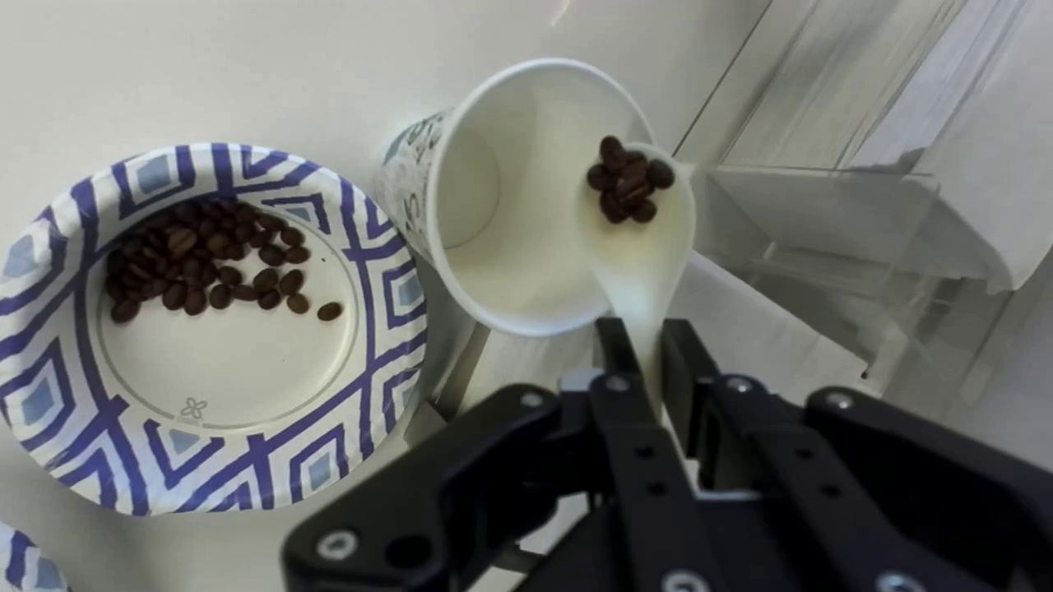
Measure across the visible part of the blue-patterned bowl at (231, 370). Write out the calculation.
True span ≈ 14.2 cm
Opposite edges: (213, 144), (213, 511)
Span in the image = 511 - 144 = 367 px
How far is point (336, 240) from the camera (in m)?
0.262
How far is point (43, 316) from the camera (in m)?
0.206
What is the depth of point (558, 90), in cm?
20.6
